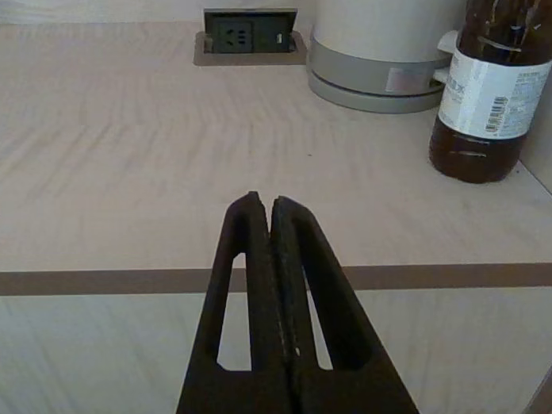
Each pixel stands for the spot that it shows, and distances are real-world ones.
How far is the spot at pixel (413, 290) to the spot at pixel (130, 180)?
Around 215 mm.

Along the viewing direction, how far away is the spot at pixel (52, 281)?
Around 293 mm.

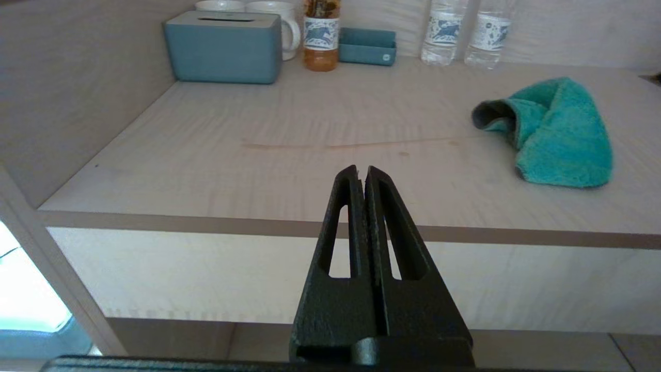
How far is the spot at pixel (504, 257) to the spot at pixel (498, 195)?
Around 65 mm.

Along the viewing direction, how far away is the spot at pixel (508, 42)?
Around 696 mm.

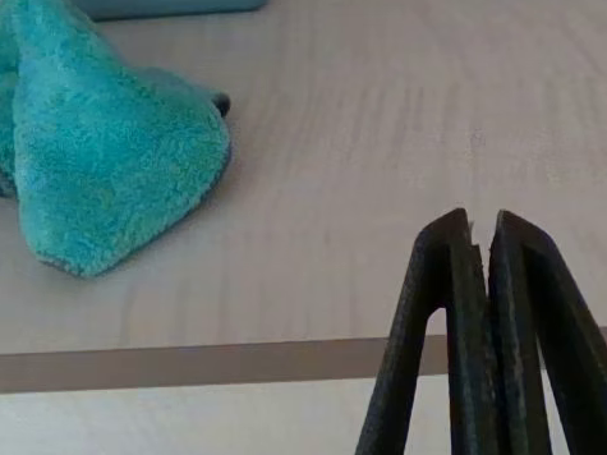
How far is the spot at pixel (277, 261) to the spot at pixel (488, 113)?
Around 147 mm.

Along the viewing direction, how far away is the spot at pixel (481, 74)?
Around 455 mm.

